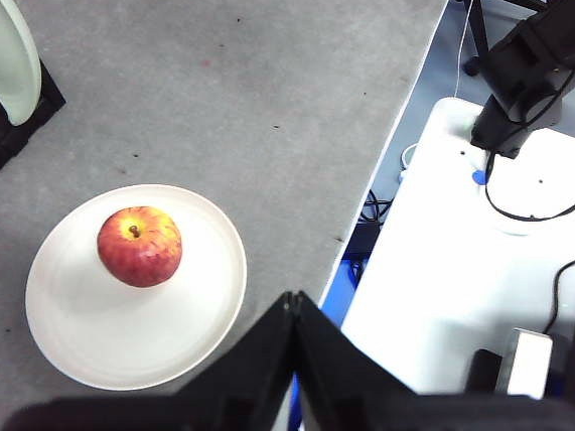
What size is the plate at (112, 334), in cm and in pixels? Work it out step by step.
Actual size ≈ 19.3 cm
Edge pixels: (66, 217), (205, 356)
Size in pixels = √((205 - 66)² + (356 - 217)²) = 197 px
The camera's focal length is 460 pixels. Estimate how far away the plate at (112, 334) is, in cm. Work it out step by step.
Distance = focal length · actual size / size in pixels = 460 · 19.3 / 197 = 45.1 cm
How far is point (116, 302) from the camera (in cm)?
43.8
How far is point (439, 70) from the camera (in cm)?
165.8
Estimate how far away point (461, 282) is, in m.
0.471
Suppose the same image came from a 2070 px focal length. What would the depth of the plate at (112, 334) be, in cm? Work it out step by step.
Distance = focal length · actual size / size in pixels = 2070 · 19.3 / 197 = 202.8 cm
